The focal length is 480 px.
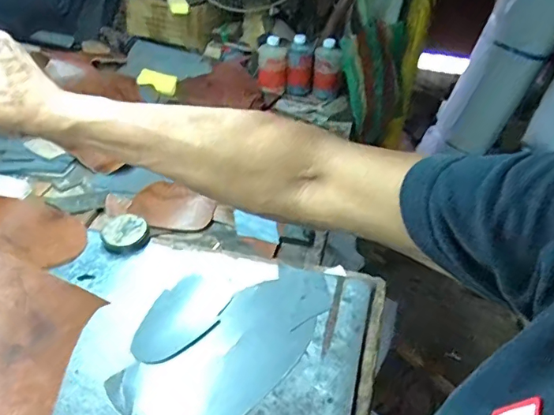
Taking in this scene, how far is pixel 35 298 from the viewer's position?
1.401 feet

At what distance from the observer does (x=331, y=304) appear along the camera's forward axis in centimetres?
71.5

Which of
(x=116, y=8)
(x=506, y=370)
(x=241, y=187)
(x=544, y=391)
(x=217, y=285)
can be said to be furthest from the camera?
(x=116, y=8)

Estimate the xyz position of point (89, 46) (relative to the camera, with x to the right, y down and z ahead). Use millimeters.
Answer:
(-577, -494, 1490)

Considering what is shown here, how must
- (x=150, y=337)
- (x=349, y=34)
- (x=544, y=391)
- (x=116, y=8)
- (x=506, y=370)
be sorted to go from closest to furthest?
(x=544, y=391)
(x=506, y=370)
(x=150, y=337)
(x=349, y=34)
(x=116, y=8)

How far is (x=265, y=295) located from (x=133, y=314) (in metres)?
0.200

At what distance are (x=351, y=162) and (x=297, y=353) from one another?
38.8 cm

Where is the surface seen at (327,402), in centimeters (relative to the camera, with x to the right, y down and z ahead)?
(6.3, 24.5, 60.8)

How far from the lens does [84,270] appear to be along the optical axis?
78.8 centimetres

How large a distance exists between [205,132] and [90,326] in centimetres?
45.0

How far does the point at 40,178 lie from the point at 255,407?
68.3 centimetres

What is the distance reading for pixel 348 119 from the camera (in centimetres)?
129.9

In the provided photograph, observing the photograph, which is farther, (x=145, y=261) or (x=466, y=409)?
(x=145, y=261)

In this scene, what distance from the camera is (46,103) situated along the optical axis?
16.22 inches

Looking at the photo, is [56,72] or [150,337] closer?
[150,337]

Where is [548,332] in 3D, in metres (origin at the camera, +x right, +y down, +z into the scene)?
(0.132, 0.061, 0.236)

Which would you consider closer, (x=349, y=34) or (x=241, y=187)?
(x=241, y=187)

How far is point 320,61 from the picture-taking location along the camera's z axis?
1.302 meters

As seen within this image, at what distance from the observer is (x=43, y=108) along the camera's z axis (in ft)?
1.331

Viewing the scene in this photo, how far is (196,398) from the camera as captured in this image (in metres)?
0.617

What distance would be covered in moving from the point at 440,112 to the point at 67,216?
239.3 centimetres

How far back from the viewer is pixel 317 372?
64.0 cm

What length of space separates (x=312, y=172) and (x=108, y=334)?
1.560 ft
